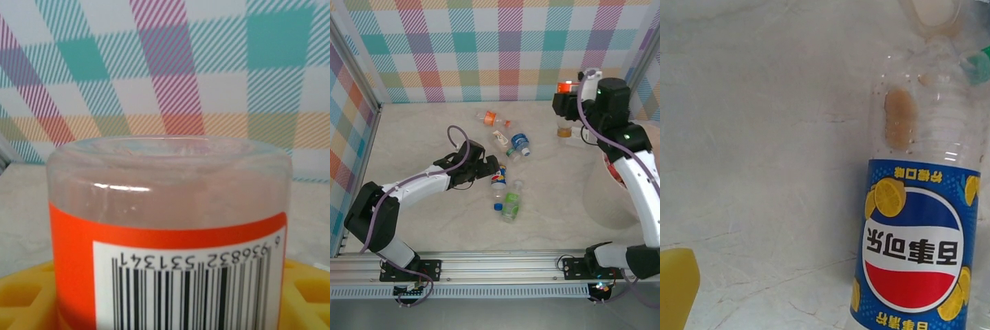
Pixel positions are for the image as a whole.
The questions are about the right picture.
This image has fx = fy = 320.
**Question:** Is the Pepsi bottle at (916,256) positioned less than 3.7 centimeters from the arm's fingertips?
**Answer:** No

